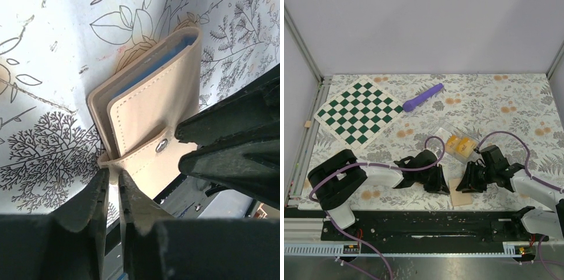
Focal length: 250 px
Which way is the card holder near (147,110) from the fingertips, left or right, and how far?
19 mm right
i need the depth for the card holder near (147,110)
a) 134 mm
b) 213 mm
a)
